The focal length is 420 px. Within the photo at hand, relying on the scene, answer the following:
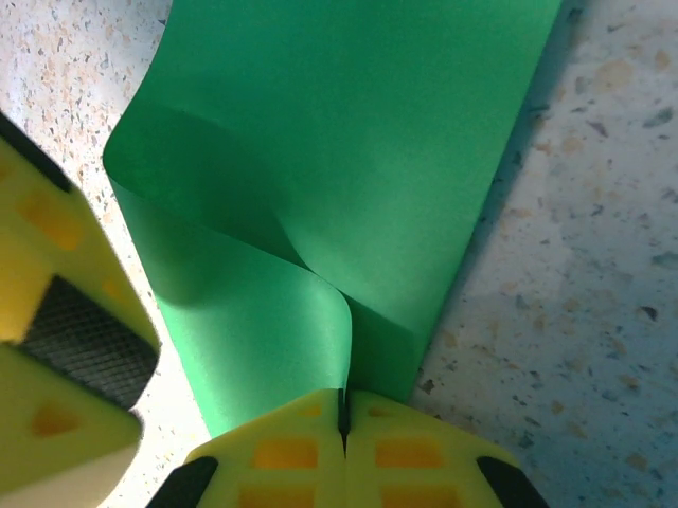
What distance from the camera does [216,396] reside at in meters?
0.111

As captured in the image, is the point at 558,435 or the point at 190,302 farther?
the point at 190,302

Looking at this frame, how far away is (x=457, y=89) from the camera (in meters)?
0.070

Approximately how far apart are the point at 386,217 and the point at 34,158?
2.49 inches

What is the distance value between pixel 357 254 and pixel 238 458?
1.70 inches

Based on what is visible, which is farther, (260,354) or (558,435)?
(260,354)

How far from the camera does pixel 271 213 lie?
9.5 centimetres

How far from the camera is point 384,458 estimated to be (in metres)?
0.064

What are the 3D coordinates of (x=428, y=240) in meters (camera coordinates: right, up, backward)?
(0.016, 0.003, -0.077)

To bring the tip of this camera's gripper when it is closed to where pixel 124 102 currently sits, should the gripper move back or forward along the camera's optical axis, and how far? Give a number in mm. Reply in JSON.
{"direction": "forward", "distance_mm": 30}

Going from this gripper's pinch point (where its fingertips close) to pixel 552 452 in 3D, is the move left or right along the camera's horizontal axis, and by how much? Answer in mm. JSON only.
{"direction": "right", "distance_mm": 36}

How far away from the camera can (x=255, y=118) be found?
3.70 inches

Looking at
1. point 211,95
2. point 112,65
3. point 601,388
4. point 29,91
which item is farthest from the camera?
point 29,91

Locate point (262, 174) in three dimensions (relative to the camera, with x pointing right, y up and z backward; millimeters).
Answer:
(-18, 19, -95)

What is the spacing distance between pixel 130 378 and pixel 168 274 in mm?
42

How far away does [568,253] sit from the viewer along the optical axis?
67mm

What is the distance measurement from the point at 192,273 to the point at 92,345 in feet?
0.136

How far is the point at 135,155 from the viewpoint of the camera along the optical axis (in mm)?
109

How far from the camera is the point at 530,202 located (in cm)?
6.9

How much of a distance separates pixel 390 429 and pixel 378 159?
0.161 ft

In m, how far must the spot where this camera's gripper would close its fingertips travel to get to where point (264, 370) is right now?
0.023

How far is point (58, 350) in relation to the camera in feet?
0.209

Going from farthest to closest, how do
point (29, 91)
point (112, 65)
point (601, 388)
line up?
1. point (29, 91)
2. point (112, 65)
3. point (601, 388)

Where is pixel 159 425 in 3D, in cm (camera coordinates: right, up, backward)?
(-6.1, -5.7, -13.9)

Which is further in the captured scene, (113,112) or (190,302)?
(113,112)

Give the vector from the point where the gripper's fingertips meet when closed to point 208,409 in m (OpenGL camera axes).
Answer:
(-0.038, -0.008, -0.023)

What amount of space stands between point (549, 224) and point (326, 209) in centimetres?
4.2
